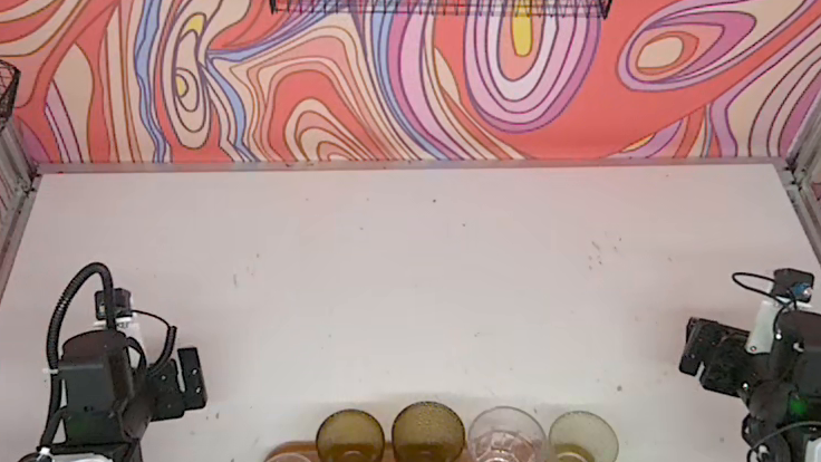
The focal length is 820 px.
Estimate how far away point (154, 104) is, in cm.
118.1
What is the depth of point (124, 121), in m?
1.202
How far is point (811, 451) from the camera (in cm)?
67.1
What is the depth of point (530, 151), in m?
1.263
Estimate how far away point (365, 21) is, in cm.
109.2
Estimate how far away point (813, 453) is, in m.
0.667
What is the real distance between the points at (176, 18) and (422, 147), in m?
0.408
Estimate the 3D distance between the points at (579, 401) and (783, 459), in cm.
30.7
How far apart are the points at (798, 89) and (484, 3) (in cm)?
48.5
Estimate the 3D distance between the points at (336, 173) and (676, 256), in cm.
51.0
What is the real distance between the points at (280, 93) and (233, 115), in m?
0.081
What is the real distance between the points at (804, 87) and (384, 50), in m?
0.610
